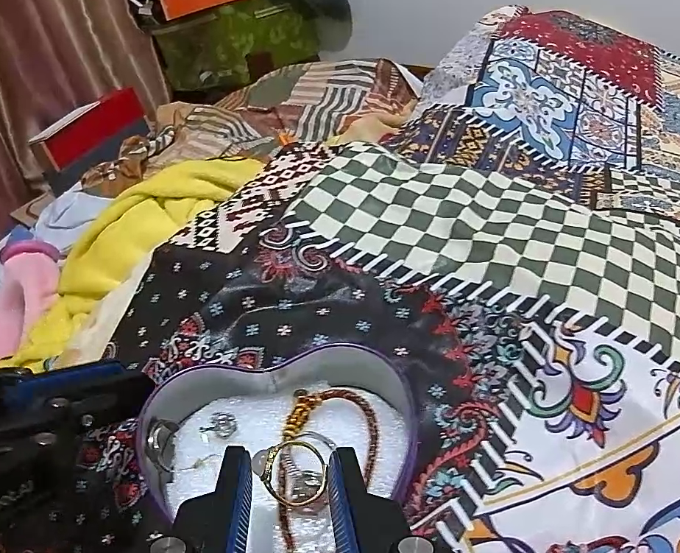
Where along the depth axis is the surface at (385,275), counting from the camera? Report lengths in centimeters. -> 24.2 cm.
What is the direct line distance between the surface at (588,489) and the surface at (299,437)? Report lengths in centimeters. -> Best guess: 11.8 cm.
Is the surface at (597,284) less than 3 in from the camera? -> Nope.
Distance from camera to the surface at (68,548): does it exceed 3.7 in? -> Yep.
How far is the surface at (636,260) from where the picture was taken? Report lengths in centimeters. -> Close to 21.0 cm.
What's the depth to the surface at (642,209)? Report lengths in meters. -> 0.311 m.
